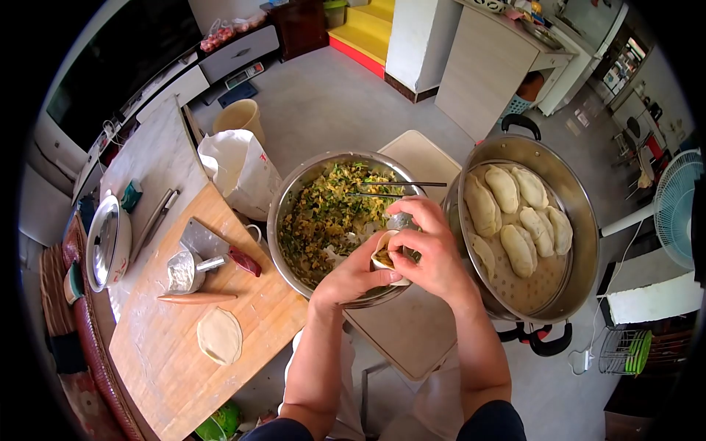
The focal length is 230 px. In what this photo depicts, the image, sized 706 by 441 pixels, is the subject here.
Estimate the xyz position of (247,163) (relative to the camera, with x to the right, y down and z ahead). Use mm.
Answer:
(-348, -198, 583)

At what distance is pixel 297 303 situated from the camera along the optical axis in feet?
1.49

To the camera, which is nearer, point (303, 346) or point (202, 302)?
point (303, 346)

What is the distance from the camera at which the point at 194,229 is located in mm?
496

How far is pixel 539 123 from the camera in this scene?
134.0cm

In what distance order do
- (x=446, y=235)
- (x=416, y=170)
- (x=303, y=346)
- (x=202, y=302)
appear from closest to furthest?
1. (x=446, y=235)
2. (x=303, y=346)
3. (x=202, y=302)
4. (x=416, y=170)

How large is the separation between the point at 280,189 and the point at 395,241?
28.3cm

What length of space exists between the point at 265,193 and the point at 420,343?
66.4 cm

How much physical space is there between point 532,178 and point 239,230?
0.68 metres

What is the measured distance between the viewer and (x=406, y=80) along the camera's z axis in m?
1.13

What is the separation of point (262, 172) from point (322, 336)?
58.3 cm

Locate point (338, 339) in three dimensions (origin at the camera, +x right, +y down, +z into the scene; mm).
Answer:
(-42, 172, 325)

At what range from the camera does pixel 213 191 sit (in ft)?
1.76

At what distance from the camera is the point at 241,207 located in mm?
679

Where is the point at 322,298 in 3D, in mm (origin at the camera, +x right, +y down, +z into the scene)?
(-60, 95, 305)

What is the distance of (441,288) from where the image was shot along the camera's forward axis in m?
0.26

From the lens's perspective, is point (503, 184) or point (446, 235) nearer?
point (446, 235)

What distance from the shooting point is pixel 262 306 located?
45.1 cm

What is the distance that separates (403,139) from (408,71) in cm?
80.8

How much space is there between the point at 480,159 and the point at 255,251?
1.764 feet

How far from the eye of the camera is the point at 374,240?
32.1 centimetres

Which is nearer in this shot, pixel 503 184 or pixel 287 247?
pixel 503 184

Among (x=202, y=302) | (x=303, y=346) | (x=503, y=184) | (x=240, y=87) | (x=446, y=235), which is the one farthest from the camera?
(x=240, y=87)
